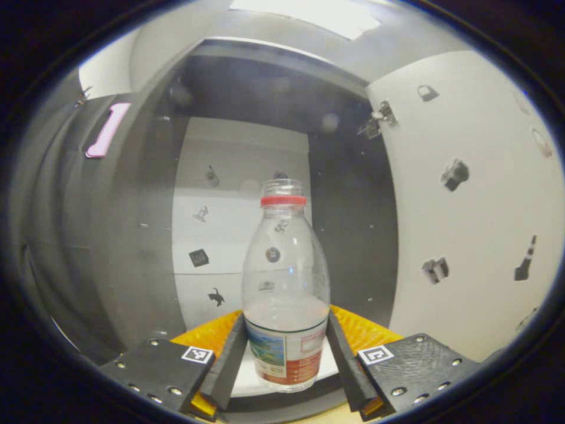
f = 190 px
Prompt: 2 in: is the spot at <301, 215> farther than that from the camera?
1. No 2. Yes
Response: 2

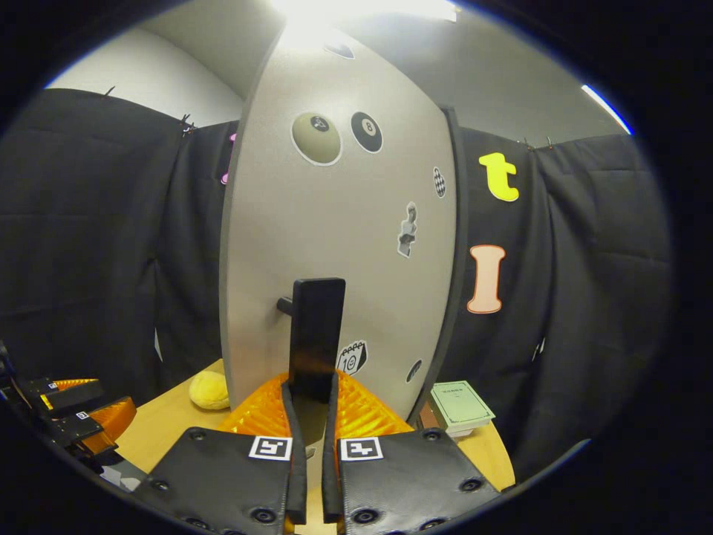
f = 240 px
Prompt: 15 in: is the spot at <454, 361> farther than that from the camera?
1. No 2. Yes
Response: 2

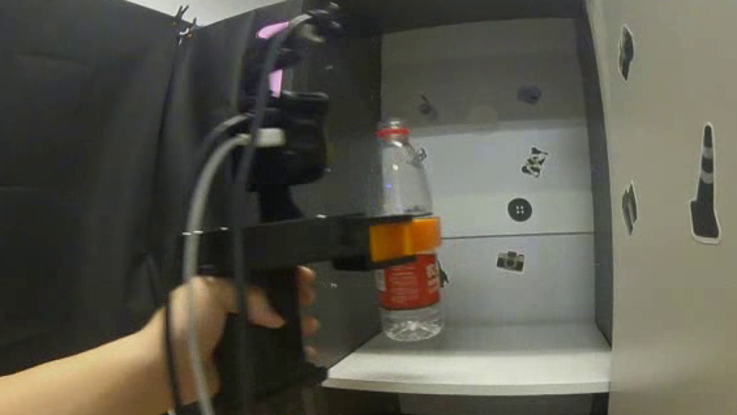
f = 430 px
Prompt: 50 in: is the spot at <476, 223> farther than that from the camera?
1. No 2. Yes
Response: 1

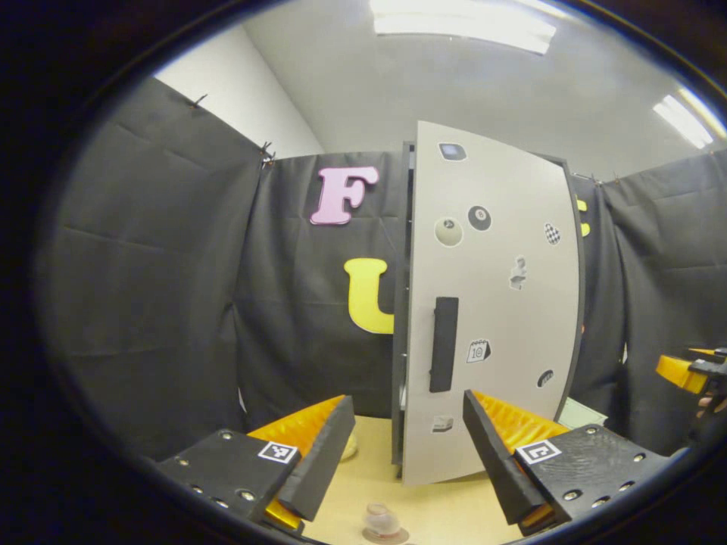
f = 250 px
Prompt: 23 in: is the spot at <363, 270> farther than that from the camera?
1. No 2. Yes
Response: 2

